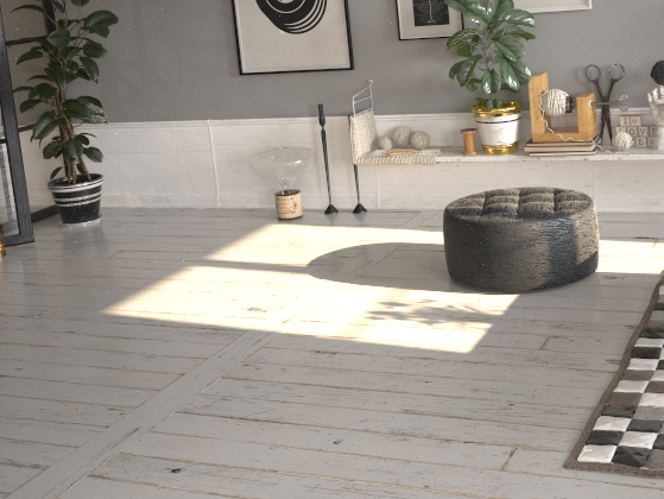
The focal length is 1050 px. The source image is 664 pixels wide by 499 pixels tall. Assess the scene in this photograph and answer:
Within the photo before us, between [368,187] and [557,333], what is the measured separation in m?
2.59

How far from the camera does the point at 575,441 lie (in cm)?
333

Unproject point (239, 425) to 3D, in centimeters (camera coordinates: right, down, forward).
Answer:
(-31, 60, 373)

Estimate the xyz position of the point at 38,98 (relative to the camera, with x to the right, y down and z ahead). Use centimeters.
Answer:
(-200, -104, 726)

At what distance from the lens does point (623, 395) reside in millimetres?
3548

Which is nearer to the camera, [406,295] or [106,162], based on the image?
[406,295]

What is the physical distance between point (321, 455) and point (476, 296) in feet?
5.10

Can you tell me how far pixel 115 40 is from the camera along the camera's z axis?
23.5ft

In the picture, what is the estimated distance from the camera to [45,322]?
5.10 meters

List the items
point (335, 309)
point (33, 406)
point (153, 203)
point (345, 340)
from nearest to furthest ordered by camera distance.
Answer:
1. point (33, 406)
2. point (345, 340)
3. point (335, 309)
4. point (153, 203)

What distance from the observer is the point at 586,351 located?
13.2 feet

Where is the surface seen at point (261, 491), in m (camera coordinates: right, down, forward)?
(-0.20, 0.71, 3.27)

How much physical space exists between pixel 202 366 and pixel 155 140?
3.25 meters

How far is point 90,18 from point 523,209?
3364mm

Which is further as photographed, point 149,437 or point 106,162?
point 106,162

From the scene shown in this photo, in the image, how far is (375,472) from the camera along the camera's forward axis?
3.29m

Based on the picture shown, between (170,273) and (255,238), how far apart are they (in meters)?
0.70

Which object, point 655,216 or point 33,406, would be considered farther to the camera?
point 655,216

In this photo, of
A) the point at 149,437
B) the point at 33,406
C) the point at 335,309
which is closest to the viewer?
the point at 149,437

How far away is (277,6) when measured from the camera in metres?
6.52

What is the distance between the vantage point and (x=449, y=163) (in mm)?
6326

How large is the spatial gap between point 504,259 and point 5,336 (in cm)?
228

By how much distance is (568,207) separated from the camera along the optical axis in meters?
4.77
